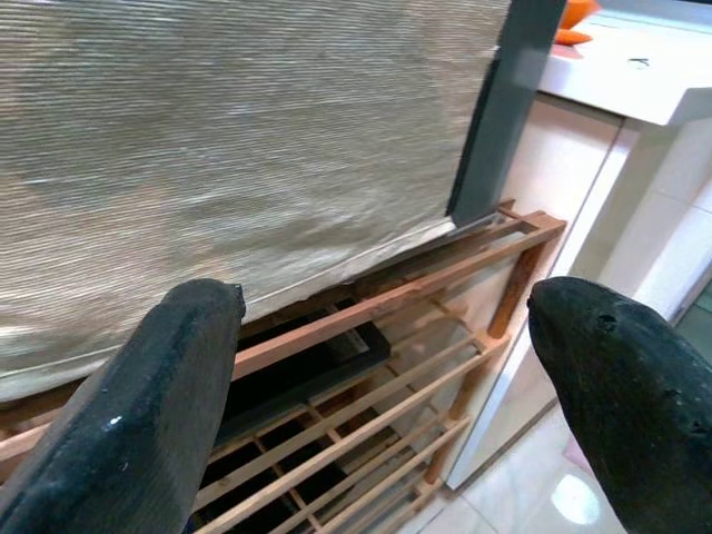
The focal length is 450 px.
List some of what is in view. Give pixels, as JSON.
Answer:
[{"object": "wooden rack", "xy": [445, 289]}]

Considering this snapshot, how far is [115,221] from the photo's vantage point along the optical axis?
0.192m

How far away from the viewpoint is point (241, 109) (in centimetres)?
20.3

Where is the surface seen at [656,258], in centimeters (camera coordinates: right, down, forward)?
(62.2, -0.6, 90.3)

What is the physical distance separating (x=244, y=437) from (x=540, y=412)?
76.7 centimetres

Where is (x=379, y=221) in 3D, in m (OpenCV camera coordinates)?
(0.018, -0.028, 0.311)

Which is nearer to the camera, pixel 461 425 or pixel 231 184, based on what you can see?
pixel 231 184

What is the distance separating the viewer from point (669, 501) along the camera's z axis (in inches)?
2.46

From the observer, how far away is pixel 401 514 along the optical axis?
79.2 cm

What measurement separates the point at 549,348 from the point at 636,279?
95.3 cm

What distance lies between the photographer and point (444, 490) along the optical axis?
2.867ft

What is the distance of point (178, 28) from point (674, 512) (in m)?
0.200

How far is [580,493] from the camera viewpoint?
2.957 ft

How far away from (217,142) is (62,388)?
0.481 feet

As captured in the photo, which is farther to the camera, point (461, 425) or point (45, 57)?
point (461, 425)

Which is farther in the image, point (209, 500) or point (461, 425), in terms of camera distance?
point (461, 425)

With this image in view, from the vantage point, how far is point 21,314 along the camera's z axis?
0.189 meters

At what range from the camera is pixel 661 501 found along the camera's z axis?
6.4 centimetres
